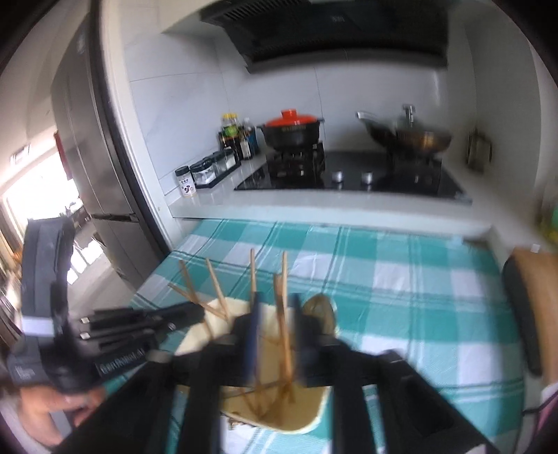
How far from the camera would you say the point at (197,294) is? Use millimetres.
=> 436 mm.
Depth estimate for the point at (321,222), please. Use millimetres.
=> 540 mm.
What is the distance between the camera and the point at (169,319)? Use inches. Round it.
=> 6 in.
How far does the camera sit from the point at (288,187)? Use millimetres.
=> 638 mm.
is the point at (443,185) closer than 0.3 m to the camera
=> No.
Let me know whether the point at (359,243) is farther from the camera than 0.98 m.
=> No.
